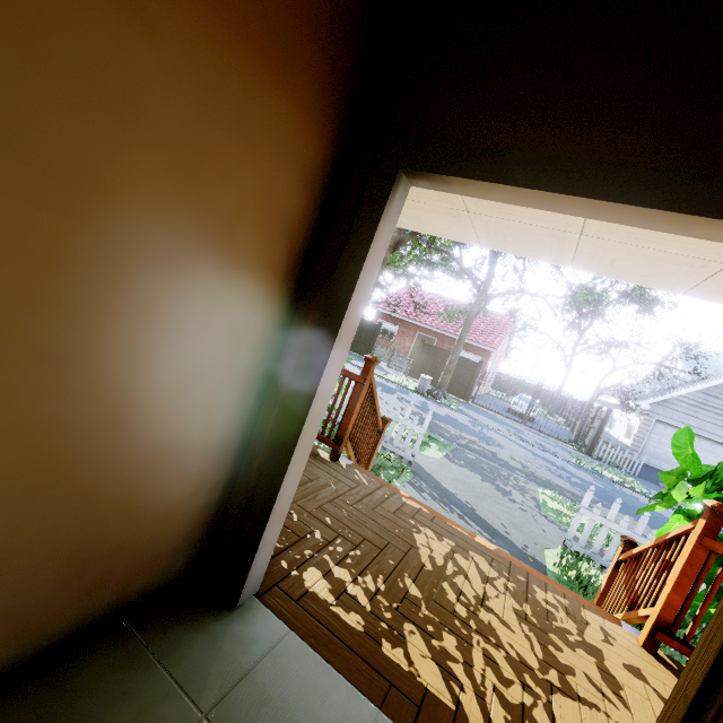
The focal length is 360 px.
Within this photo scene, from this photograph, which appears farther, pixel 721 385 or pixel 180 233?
pixel 721 385

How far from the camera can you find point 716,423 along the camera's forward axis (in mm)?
18125

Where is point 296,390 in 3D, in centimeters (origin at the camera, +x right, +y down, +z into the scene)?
(-30, 13, 164)

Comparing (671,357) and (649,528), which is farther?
(671,357)

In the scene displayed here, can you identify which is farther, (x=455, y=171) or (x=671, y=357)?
(x=671, y=357)

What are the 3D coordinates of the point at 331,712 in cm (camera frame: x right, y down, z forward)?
(-12, 138, 142)

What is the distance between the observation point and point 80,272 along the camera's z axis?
90 cm

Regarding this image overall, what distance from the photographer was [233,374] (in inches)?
58.6

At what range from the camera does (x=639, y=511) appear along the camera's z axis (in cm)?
354

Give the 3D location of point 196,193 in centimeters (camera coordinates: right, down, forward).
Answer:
(-49, -50, 108)

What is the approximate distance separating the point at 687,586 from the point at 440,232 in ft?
12.7

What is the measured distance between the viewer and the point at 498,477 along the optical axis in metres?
8.95

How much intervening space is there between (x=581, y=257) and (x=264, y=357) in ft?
11.0

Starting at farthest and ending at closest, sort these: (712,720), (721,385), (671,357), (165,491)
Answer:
(671,357) → (721,385) → (165,491) → (712,720)

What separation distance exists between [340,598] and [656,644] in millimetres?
2397

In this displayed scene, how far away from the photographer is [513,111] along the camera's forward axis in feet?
4.33

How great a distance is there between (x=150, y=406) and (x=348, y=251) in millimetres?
972

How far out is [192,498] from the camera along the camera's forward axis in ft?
5.12

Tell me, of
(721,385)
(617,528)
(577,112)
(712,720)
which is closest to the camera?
(712,720)

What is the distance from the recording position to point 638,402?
19625mm

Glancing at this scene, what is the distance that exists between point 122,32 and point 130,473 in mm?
1233

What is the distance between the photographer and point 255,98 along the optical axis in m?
1.12

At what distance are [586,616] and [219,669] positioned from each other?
2.72 m
